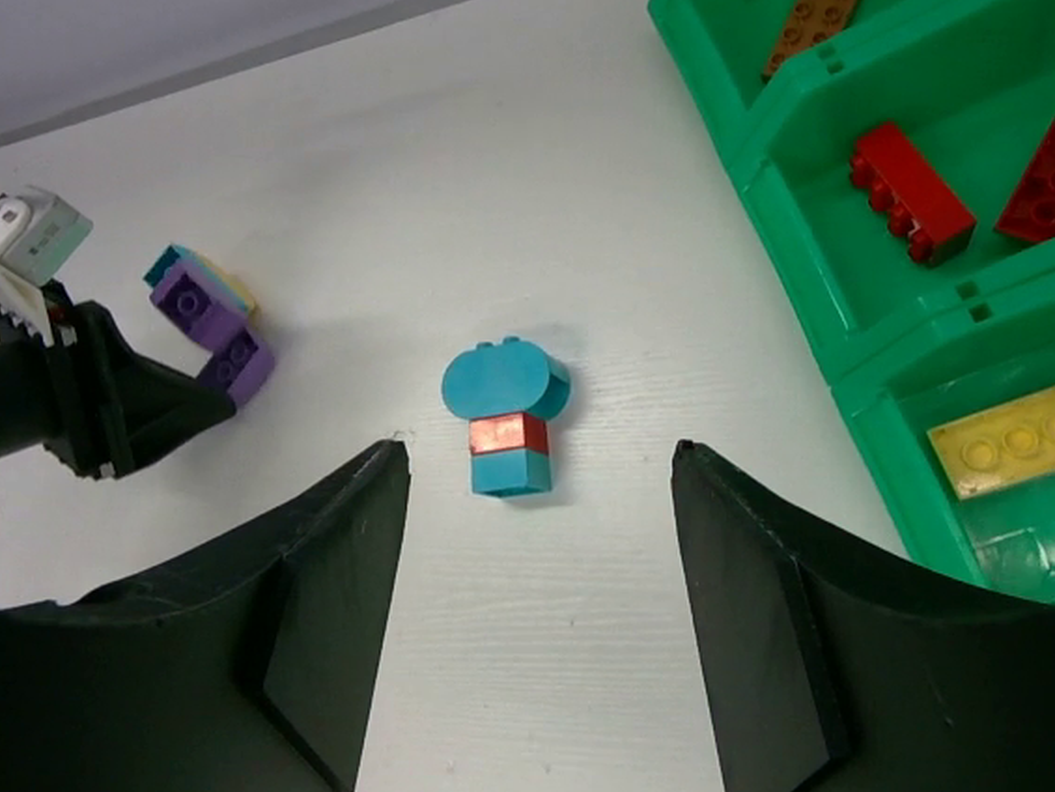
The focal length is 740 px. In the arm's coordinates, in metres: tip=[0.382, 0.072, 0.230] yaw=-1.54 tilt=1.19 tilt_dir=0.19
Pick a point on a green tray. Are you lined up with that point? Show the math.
Green tray: at (768, 189)
Spot straight below the gripper: (724, 532)
Gap right in the image ≈ 0.040 m
Gap up in the image ≈ 0.152 m
Image right, in the arm's axes = (cos(yaw), sin(yaw)) = (cos(-1.54), sin(-1.54)) = (0.031, -1.000)
Image up, in the arm's axes = (-sin(yaw), cos(yaw)) = (1.000, 0.031)
Move = gap right · image right + gap up · image up = 0.040 · (0.031, -1.000) + 0.152 · (1.000, 0.031) = (0.153, -0.035) m
Target = tip + move = (0.382, 0.072) + (0.153, -0.035) = (0.535, 0.037) m
Distance to move = √(0.153² + (-0.035)²) = 0.157 m
Lined up (within 0.02 m)? 0.157 ≥ 0.02, so no
